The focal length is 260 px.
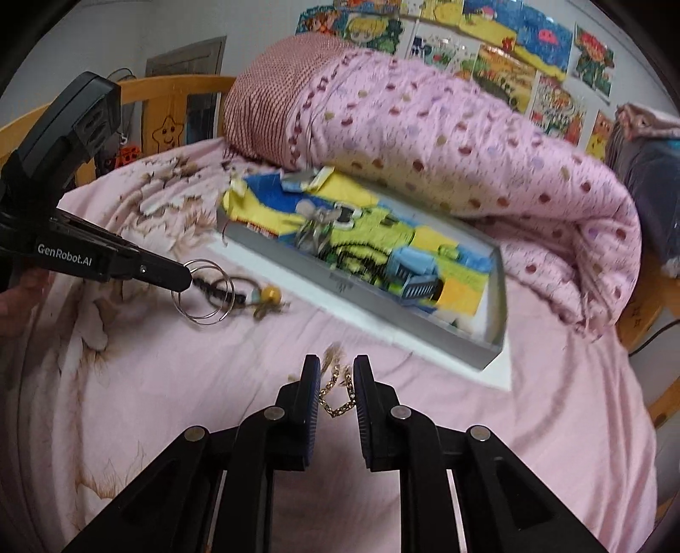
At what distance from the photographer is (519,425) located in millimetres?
170

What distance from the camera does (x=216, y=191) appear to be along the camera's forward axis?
1.275ft

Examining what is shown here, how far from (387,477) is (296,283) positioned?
19.5cm

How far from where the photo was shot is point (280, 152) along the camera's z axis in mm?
447

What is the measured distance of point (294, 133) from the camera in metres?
0.404

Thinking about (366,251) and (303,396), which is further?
(366,251)

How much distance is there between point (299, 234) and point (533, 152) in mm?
355

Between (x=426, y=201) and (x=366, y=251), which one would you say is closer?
(x=366, y=251)

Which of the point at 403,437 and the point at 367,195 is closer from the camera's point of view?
the point at 403,437

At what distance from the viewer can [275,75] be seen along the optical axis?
393 mm

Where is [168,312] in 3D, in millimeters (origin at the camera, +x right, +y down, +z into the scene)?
(-148, 14, 196)

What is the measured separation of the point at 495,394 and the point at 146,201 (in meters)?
0.512

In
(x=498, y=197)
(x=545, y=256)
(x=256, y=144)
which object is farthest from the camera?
(x=256, y=144)

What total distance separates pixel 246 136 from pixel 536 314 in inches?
25.14

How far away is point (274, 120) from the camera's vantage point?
40.8 centimetres

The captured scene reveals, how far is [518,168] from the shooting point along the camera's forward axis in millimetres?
262

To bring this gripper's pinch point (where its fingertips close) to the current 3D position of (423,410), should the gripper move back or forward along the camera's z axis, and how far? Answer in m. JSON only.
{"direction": "forward", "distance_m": 0.052}

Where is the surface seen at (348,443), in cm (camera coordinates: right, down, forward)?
(0.8, 9.8, 15.5)

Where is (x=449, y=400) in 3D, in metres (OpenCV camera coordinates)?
(0.094, 0.087, 0.191)

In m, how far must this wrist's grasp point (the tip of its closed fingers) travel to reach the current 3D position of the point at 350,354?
0.083

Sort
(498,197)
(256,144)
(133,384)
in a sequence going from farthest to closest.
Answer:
(256,144)
(498,197)
(133,384)

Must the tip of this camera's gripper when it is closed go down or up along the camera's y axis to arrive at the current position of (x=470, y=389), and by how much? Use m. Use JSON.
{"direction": "down", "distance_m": 0.047}

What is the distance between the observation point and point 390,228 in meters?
0.386

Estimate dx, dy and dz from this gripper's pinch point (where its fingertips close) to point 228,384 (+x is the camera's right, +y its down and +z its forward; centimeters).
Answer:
(-7.8, 2.7, 4.0)

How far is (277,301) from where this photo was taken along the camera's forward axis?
224 mm

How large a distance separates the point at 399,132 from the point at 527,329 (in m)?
0.335

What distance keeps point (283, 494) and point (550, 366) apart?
30.7cm
